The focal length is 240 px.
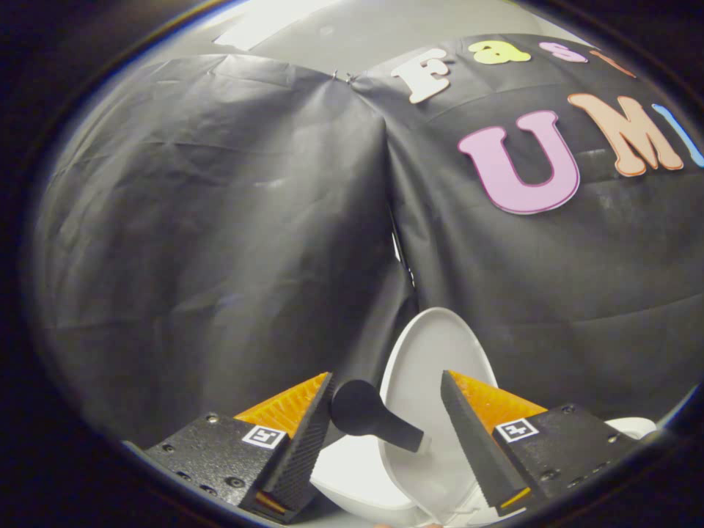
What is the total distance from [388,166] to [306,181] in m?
0.281

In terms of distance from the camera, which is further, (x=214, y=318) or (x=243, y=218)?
(x=243, y=218)

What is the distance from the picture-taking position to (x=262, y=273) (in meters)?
0.443

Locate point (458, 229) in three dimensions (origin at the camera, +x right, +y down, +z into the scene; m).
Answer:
(0.271, -0.103, 0.559)

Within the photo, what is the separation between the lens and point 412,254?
59.4 cm

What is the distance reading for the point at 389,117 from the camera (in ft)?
2.396

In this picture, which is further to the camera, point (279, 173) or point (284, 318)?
point (279, 173)

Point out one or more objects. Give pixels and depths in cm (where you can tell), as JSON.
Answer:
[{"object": "white toilet bowl", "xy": [355, 481]}, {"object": "black handle", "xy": [369, 414]}, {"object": "black cloth wall", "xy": [208, 219], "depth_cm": 42.8}, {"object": "toilet lid", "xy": [429, 353]}]

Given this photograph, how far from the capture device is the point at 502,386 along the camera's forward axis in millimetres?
424

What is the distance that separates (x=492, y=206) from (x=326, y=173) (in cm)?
43.2

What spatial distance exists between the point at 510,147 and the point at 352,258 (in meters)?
0.544

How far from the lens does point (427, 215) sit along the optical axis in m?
0.601

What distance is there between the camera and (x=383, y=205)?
63.3 cm

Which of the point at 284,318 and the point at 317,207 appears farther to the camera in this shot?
the point at 317,207

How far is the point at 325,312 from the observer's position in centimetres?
48.3

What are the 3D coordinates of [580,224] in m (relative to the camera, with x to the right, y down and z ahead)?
(0.494, -0.108, 0.327)

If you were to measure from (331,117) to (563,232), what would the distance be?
78.7 cm

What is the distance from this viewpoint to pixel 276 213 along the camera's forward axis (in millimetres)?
490
